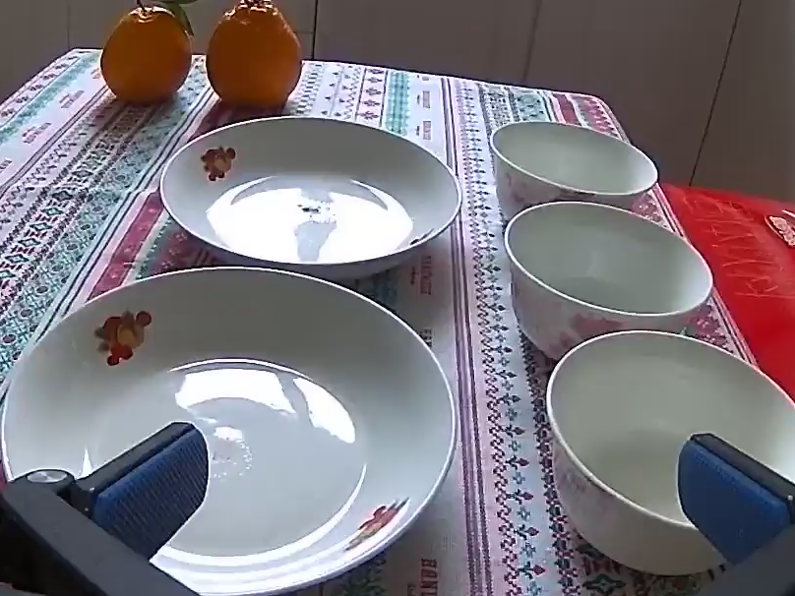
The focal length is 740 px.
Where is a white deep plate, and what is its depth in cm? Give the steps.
Position in the image: (292, 192)
Endpoints: (166, 171), (453, 219)
Apparent size = √((453 − 166)² + (219 − 171)²) = 291 px
Real size ≈ 17.9 cm
Depth = focal length × real size ÷ apparent size = 740 × 17.9 ÷ 291 = 45.5 cm
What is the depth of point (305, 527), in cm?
25.9
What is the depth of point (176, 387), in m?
0.312
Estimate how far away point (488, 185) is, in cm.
53.1
